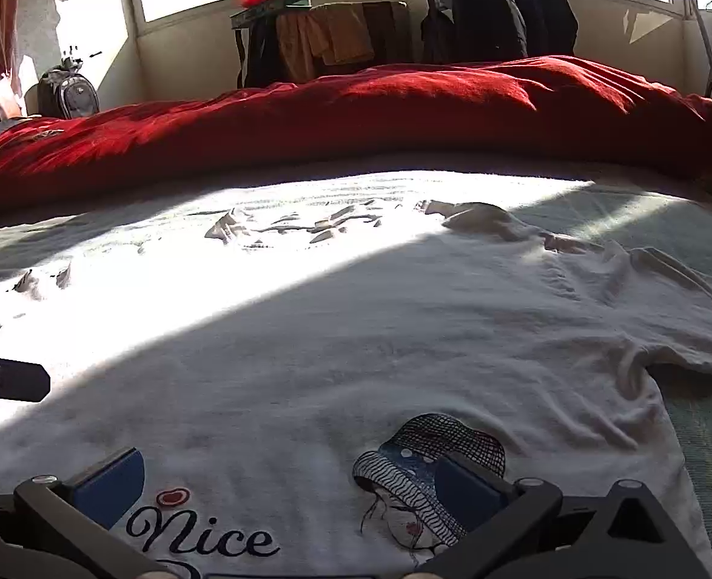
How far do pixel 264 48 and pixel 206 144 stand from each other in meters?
1.271

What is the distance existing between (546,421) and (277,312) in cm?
17.1

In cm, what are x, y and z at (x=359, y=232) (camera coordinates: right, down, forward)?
(0.3, -4.8, 37.5)

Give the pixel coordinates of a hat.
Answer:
[428,477]

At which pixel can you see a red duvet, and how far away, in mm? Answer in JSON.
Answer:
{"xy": [338, 113], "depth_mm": 627}

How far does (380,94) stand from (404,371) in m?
0.515

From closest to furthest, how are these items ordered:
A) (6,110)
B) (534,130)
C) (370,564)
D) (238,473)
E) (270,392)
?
1. (370,564)
2. (238,473)
3. (270,392)
4. (534,130)
5. (6,110)

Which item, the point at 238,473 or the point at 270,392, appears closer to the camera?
the point at 238,473

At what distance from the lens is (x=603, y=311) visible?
0.851 ft

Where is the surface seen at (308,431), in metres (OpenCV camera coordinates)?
(-0.020, 0.062, 0.191)

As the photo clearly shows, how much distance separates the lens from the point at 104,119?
39.27 inches

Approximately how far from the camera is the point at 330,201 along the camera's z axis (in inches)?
19.01

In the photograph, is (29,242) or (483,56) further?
(483,56)

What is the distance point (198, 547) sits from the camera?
141 mm

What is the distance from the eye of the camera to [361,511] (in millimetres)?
155

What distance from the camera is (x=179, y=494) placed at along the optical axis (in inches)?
6.40

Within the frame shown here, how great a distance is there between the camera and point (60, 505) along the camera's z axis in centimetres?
6.3

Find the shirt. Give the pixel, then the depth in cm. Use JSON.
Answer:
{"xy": [307, 345], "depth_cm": 24.5}

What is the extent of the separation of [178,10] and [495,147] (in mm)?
2443

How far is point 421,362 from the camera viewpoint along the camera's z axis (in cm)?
22.6
